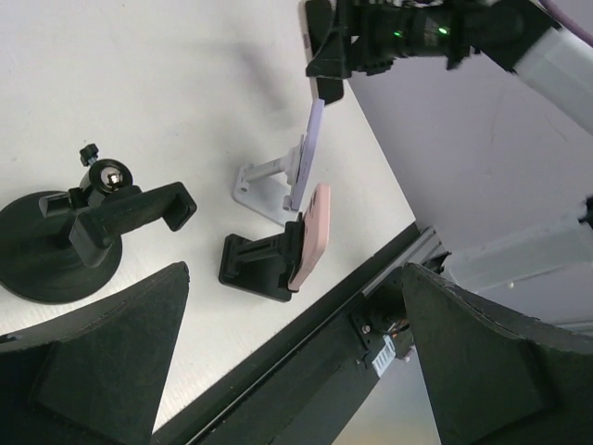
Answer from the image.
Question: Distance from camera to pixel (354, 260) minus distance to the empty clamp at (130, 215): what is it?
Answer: About 42.5 centimetres.

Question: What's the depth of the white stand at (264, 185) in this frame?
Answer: About 55.4 centimetres.

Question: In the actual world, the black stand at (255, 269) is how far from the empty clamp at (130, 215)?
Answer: About 27.4 centimetres.

